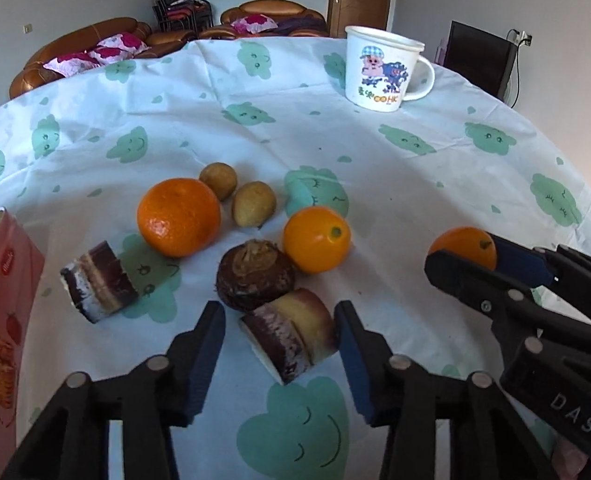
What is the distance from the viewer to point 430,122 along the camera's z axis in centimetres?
30.8

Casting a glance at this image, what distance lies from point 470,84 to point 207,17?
4.12 meters

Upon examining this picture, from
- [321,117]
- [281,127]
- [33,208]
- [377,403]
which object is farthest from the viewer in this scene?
[321,117]

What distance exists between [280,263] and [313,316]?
0.04m

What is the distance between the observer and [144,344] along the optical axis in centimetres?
11.6

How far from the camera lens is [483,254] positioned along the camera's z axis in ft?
0.37

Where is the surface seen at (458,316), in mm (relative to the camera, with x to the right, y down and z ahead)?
(93, 43, 138)

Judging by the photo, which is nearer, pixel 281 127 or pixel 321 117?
pixel 281 127

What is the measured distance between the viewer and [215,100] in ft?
0.99

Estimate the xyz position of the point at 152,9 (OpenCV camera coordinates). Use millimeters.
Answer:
(-1914, -3191, 2586)

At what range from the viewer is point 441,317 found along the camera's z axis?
0.14 meters

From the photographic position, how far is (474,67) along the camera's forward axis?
1.27m

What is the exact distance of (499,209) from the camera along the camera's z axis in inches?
8.31

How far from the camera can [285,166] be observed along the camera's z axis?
0.20 m

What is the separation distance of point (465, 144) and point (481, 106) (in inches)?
3.10

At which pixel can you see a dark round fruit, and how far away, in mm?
(255, 274), 125 mm

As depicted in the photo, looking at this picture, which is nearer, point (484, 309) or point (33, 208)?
point (484, 309)

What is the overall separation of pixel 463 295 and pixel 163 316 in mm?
138
